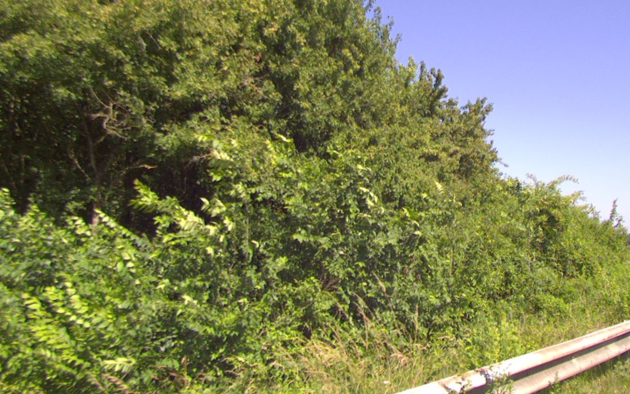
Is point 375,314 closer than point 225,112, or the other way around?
point 375,314

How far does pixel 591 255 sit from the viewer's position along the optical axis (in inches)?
620

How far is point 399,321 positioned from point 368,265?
1.13 m

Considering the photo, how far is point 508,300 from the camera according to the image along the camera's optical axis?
1220 centimetres

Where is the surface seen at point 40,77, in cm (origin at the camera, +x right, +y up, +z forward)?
(-356, 149, 799)

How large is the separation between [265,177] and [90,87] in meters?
2.48

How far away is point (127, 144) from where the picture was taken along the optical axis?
864 centimetres

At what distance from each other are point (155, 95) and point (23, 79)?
1748 mm

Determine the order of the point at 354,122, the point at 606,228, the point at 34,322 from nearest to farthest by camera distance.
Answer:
1. the point at 34,322
2. the point at 354,122
3. the point at 606,228

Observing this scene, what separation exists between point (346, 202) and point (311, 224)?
528mm

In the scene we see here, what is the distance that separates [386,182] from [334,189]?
247 cm

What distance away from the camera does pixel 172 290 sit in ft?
21.6

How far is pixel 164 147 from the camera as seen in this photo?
8240 mm

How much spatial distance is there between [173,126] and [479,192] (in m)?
13.4

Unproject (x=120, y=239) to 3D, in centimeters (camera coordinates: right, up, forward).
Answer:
(-210, -46, 648)

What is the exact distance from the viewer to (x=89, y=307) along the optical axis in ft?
18.5

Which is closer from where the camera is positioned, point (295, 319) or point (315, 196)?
point (295, 319)

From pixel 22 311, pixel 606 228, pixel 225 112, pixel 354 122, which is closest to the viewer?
pixel 22 311

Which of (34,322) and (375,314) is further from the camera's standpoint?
(375,314)

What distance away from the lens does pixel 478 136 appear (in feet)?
70.0

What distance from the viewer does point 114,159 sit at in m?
9.58

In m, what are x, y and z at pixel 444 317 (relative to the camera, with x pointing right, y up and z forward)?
(1.87, -1.68, 8.07)

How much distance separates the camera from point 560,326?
30.1 ft
